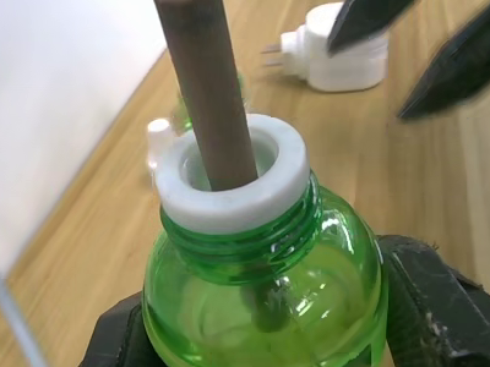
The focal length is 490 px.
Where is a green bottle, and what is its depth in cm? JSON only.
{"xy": [265, 281], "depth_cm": 7.3}
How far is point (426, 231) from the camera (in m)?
0.245
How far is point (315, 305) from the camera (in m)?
0.075
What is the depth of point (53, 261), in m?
0.234
